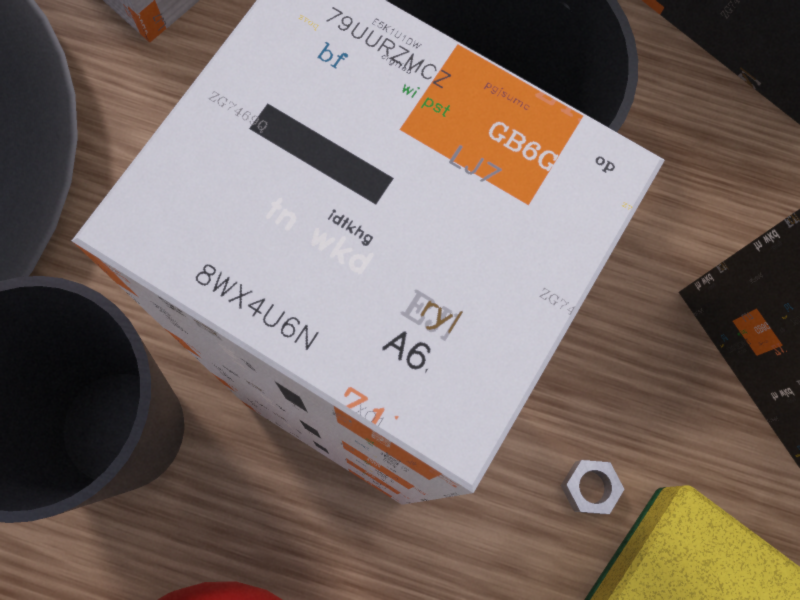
Prompt: Please identify which of the box at 370,235 and the spot at pixel 15,143 is nearest the camera.
Response: the box at 370,235

Prompt: Please identify which of the nut at 608,480 and the spot at pixel 375,316 is nearest the camera.
Response: the spot at pixel 375,316

Prompt: Please identify which of the cup at 76,401 and the spot at pixel 244,229 is nearest the camera.
Response: the spot at pixel 244,229

Prompt: Please identify which of the spot at pixel 175,318 and the spot at pixel 759,274 is nearest the camera.
Response: the spot at pixel 175,318

Prompt: Please identify which of the spot at pixel 554,419 and the spot at pixel 780,229 is nearest the camera.
Response: the spot at pixel 780,229

Prompt: What is the direct line distance between the nut at 608,480 and the box at 370,235?
Response: approximately 9 inches

Prompt: Measure the cup at 76,401 to the spot at pixel 375,316, straight line.
Response: approximately 9 inches

Prompt: Judging from the image, how far is the spot at pixel 244,229 from the spot at pixel 554,419?
Response: approximately 9 inches

